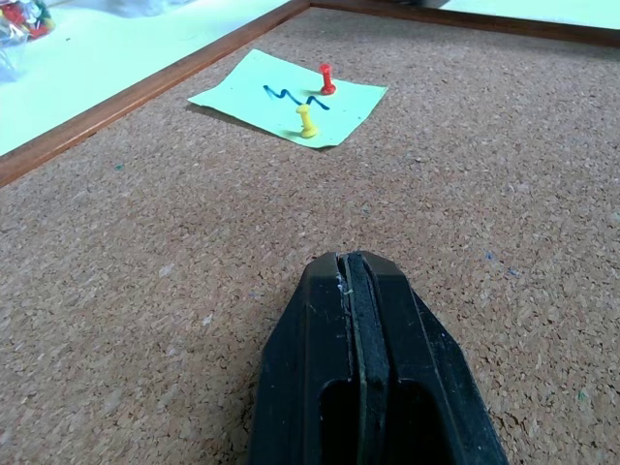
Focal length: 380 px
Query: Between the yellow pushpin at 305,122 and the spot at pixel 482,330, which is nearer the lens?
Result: the spot at pixel 482,330
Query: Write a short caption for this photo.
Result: Black gripper over a cork board
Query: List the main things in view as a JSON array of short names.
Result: ["cork board", "wooden frame", "green paper note", "red pushpin", "yellow pushpin", "black gripper", "clear plastic bag with colorful items"]
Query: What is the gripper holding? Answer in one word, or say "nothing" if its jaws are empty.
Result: nothing
